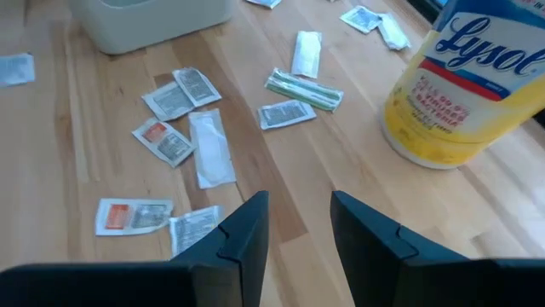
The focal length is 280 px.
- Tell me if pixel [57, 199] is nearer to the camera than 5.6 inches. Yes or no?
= No
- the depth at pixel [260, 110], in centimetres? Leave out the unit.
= 30.8
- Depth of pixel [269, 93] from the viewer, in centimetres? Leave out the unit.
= 32.2
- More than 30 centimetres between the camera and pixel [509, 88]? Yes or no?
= No
